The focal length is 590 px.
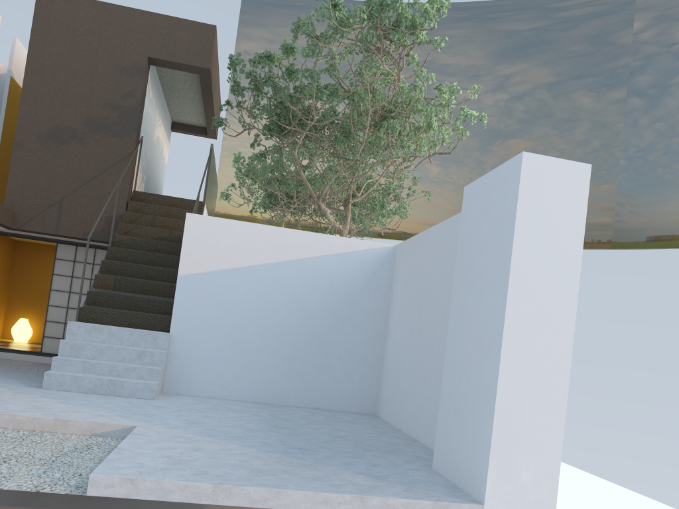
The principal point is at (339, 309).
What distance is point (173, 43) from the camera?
9411 mm

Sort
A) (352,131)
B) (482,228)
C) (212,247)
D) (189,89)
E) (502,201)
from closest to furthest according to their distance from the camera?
(502,201) < (482,228) < (212,247) < (352,131) < (189,89)

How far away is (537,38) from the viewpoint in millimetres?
20161

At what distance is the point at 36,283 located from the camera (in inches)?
479

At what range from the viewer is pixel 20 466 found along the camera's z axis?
3.60 m

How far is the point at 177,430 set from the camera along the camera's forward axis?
15.8ft

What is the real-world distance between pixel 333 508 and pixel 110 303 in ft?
16.8

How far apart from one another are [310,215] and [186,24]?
24.4ft

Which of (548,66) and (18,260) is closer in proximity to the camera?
(18,260)

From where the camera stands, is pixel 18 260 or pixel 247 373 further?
pixel 18 260

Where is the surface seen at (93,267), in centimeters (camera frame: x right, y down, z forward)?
(-413, -71, 983)

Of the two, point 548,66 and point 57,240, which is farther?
point 548,66

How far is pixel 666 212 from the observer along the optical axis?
679 inches

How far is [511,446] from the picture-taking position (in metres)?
3.67

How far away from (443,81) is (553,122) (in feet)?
13.9

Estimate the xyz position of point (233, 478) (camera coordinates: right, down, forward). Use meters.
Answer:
(-0.64, 1.01, 3.51)

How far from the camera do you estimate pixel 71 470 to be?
3.66 metres

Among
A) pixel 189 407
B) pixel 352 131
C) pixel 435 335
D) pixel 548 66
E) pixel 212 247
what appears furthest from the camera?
pixel 548 66

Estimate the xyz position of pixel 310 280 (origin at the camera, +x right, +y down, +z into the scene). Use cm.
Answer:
(-37, -38, 754)

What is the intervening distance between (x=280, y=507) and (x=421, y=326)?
10.7 feet

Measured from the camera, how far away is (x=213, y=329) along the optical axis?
7.30m

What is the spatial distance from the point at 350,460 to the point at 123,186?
6.64 metres

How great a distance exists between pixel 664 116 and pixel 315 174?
41.0 feet
